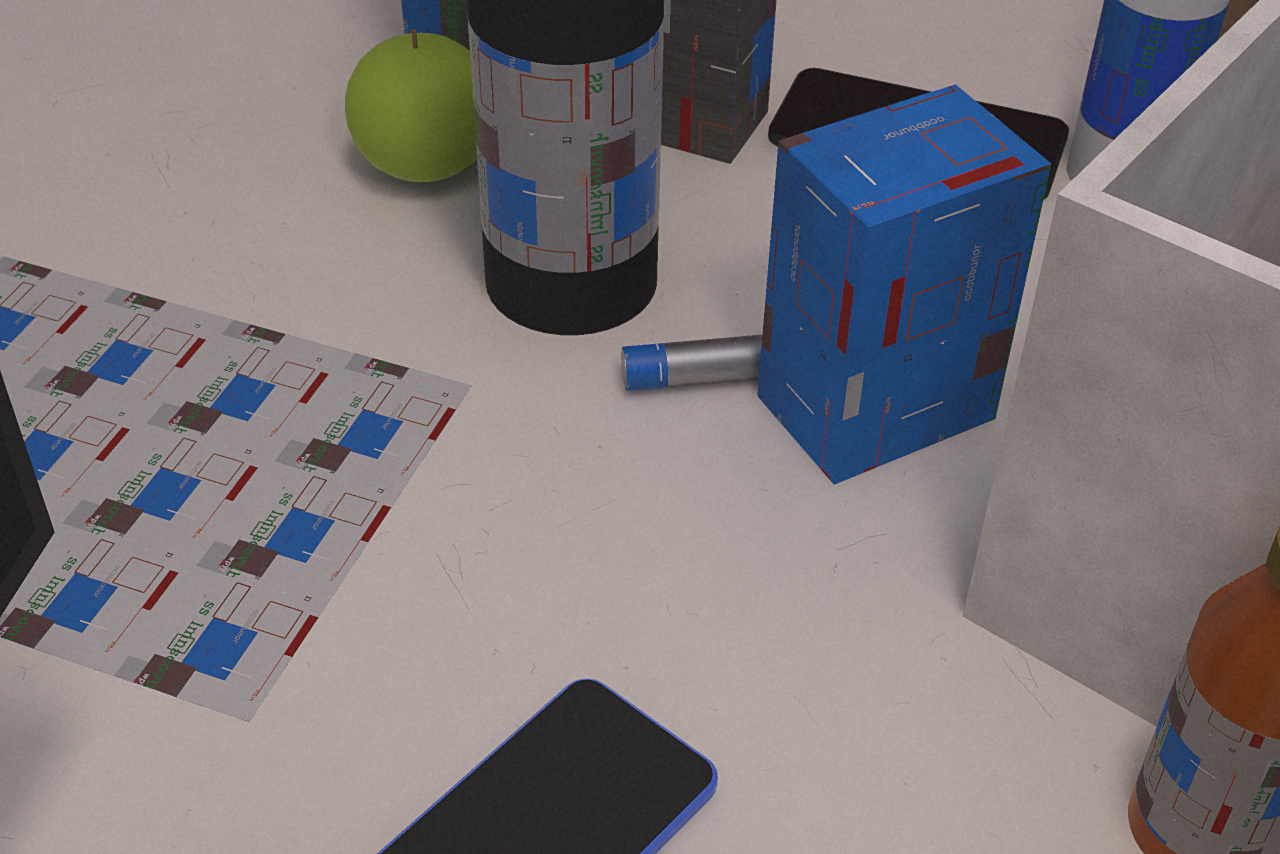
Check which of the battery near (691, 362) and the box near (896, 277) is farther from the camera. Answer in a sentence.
Of the battery near (691, 362) and the box near (896, 277), the more distant from the viewpoint is the battery.
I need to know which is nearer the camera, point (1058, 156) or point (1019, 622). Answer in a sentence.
When point (1058, 156) and point (1019, 622) are compared by distance to the camera, the closer is point (1019, 622).
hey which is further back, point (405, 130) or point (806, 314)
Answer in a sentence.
In this photo, of point (405, 130) and point (806, 314), the more distant one is point (405, 130).
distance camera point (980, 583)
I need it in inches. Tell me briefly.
Along the camera's viewing axis, point (980, 583) is 27.8 inches out.
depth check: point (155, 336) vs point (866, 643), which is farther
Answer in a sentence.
In this photo, of point (155, 336) and point (866, 643), the more distant one is point (155, 336).
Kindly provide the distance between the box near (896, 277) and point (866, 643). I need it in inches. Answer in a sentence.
distance from the box near (896, 277) to point (866, 643) is roughly 6.0 inches
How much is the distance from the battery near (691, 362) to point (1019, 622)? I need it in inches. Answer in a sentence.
The Euclidean distance from the battery near (691, 362) to point (1019, 622) measures 7.9 inches.
